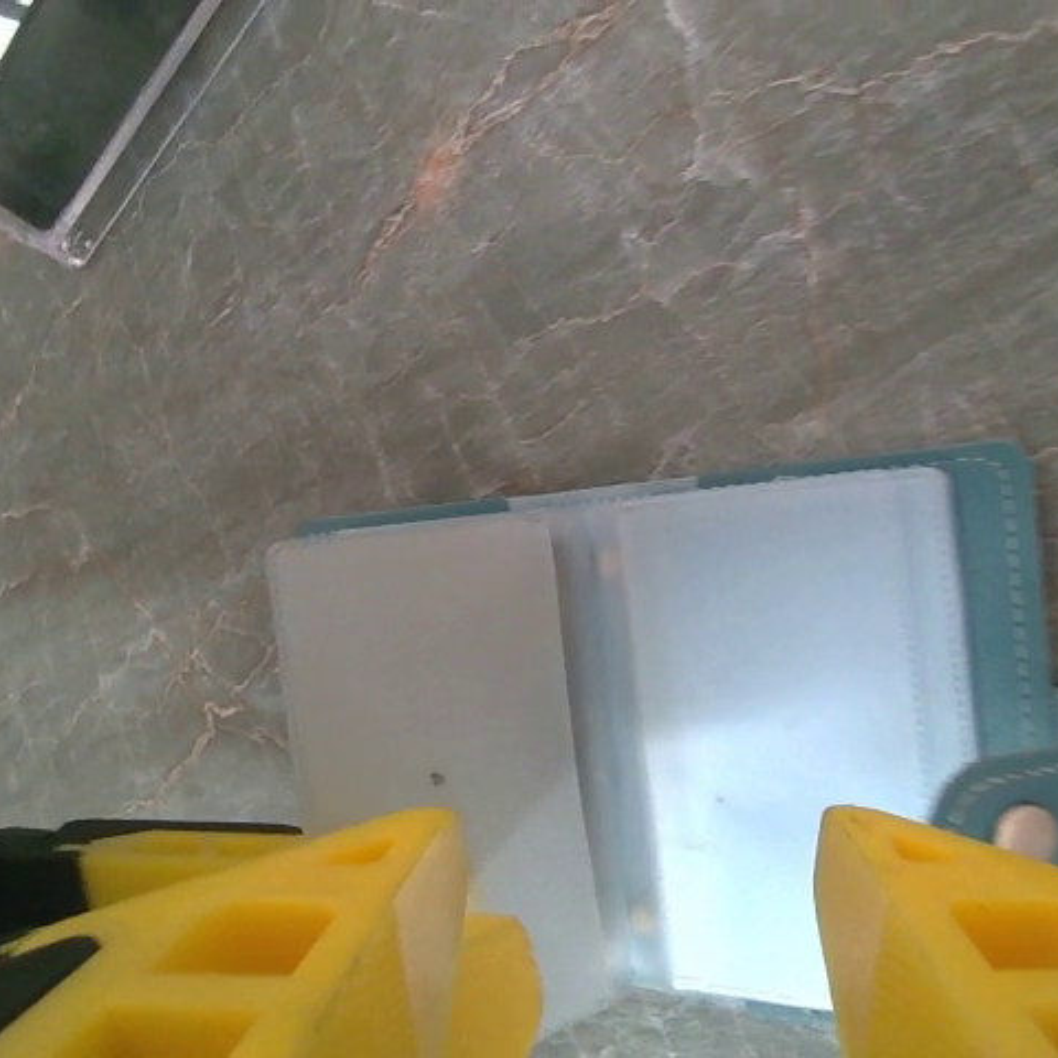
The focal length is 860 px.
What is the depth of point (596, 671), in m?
0.169
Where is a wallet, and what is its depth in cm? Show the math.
Pixel: (640, 677)
Edge pixels: (674, 478), (733, 995)
Size in pixels = sqrt((733 - 674)^2 + (995 - 478)^2) = 520 px
Physical size: about 9.8 cm
Distance = focal length * physical size / size in pixels = 860 * 9.8 / 520 = 16.2 cm
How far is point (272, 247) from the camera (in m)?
0.212
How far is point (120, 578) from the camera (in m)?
0.244
